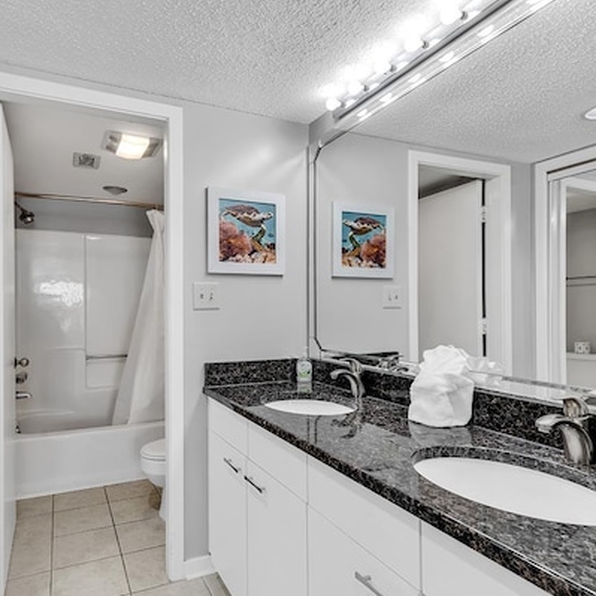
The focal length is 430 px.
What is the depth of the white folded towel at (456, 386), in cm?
129.5
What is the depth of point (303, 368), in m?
1.938
